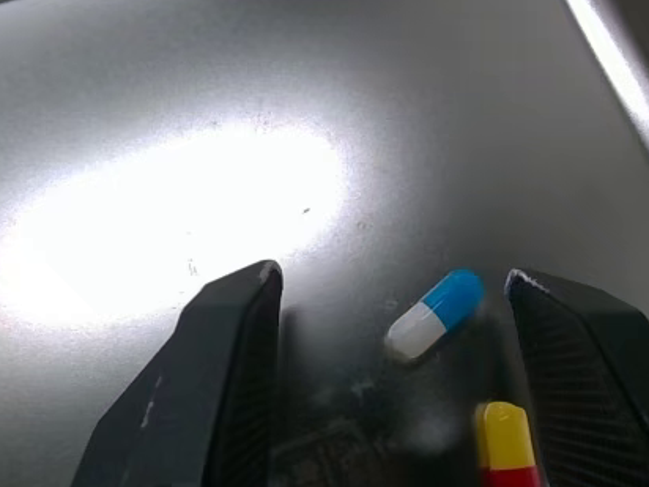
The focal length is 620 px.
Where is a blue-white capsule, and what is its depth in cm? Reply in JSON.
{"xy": [437, 315], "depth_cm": 11.2}
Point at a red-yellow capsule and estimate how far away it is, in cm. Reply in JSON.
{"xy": [511, 462], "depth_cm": 10.1}
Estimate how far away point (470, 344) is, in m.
0.114
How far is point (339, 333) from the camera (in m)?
0.114
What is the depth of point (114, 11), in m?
0.132
